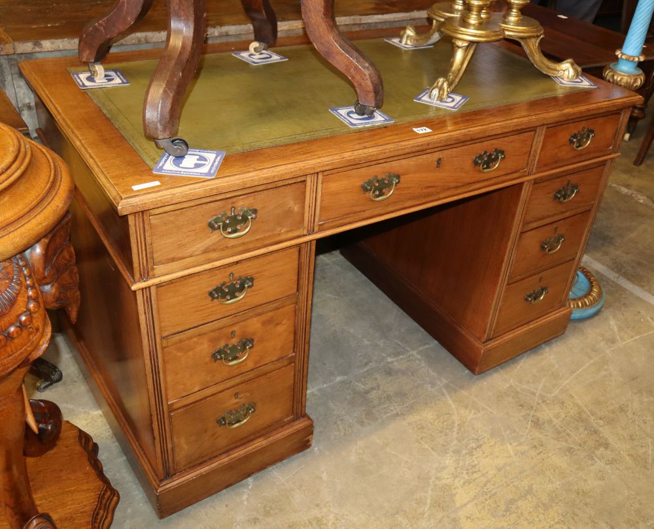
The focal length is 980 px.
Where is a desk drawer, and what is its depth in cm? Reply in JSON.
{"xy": [415, 179], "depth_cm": 207.9}
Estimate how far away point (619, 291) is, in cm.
308.6
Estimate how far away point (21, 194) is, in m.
1.525
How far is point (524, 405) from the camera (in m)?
2.582
